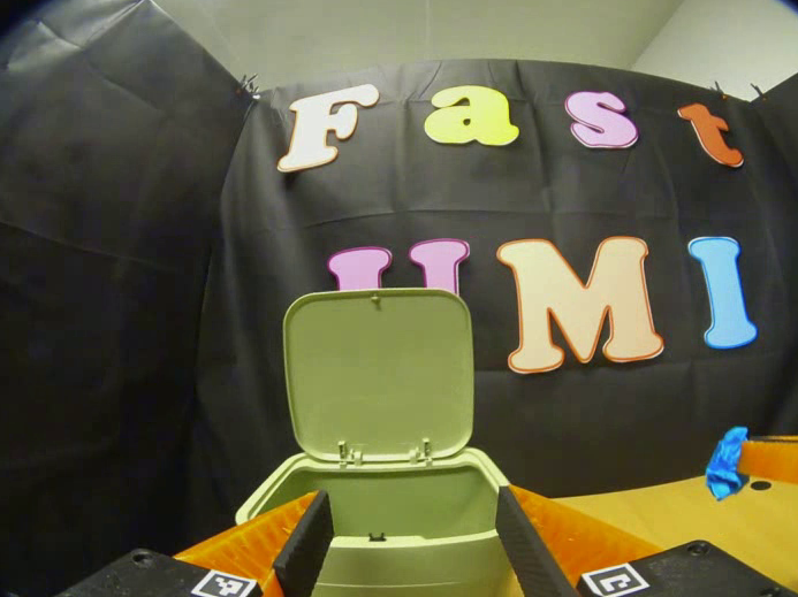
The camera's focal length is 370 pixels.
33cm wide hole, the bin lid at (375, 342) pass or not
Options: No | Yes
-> Yes
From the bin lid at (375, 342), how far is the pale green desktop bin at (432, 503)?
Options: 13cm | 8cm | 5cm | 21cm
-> 21cm
